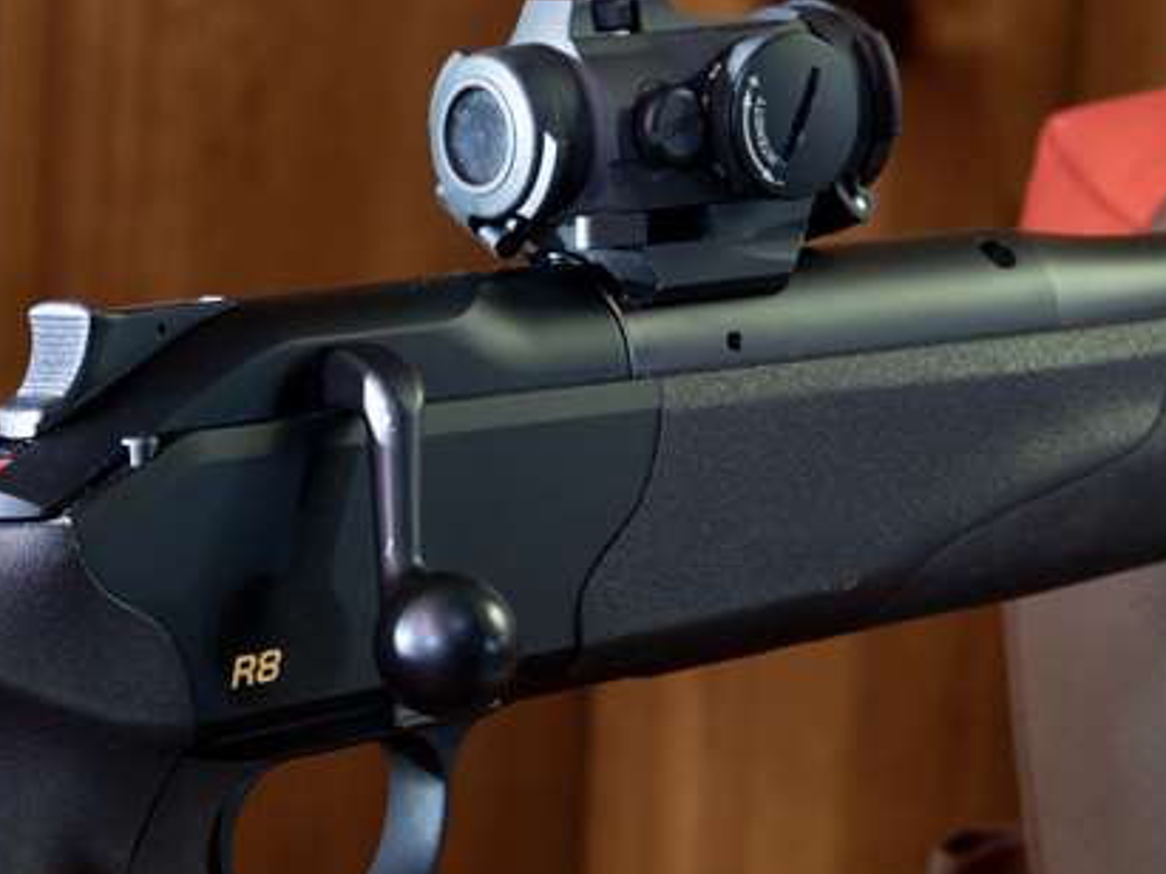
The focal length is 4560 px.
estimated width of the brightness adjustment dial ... 2.4 cm
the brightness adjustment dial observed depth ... 65.3 cm
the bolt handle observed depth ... 60.5 cm
